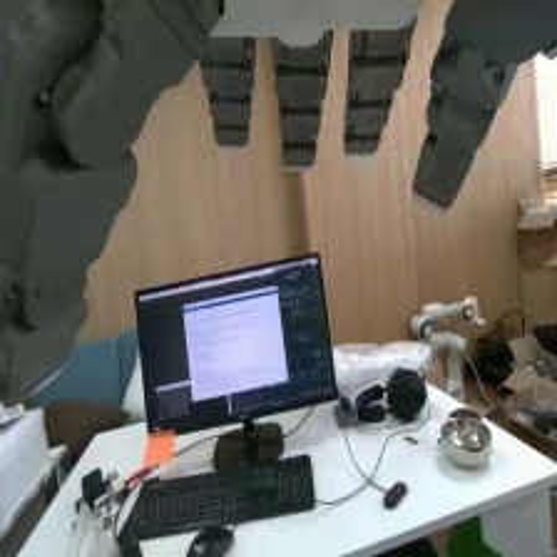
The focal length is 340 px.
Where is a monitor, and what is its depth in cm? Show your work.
Location: (247, 344)
Edges: (143, 370), (328, 347)
Size in the image = sqrt((328 - 143)^2 + (370 - 347)^2) = 186 px
Actual size: about 53.2 cm
Depth = focal length * actual size / size in the image = 340 * 53.2 / 186 = 97.2 cm
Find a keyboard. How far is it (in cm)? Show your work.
Location: (254, 491)
Edges: (135, 511), (312, 483)
Size in the image = sqrt((312 - 135)^2 + (511 - 483)^2) = 179 px
Actual size: about 42.8 cm
Depth = focal length * actual size / size in the image = 340 * 42.8 / 179 = 81.3 cm
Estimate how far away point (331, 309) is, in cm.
260.3
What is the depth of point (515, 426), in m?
2.024
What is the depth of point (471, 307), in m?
2.727
